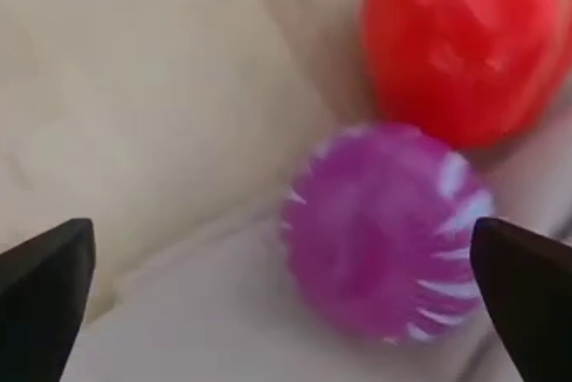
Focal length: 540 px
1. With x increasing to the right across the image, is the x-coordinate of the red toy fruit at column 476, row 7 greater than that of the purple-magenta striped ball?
yes
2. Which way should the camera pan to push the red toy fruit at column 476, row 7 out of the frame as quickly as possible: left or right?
left
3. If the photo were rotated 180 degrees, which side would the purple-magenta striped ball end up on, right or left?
left
